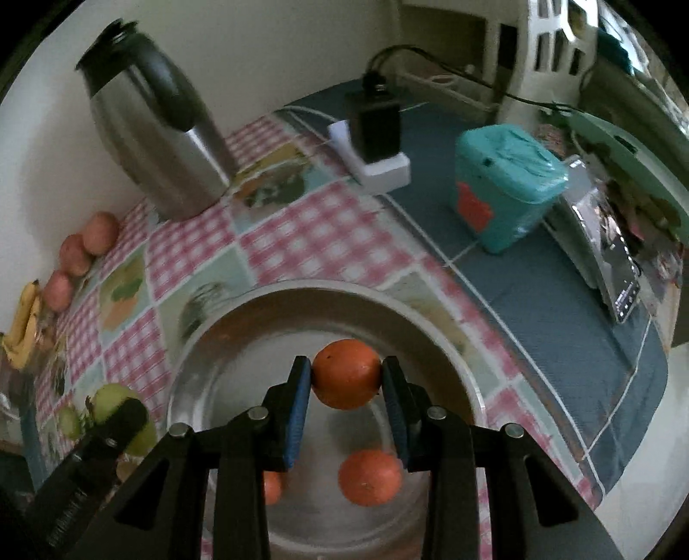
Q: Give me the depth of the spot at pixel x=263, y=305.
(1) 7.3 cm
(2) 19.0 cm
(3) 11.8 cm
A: 2
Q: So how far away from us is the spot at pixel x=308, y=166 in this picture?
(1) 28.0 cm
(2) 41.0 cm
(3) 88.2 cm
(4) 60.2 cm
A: 1
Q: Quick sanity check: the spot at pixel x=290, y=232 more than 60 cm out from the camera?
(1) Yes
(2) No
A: 2
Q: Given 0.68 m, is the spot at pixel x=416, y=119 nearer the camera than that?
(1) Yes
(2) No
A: 1
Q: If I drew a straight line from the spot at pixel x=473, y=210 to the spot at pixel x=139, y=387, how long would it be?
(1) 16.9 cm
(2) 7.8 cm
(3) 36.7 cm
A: 3
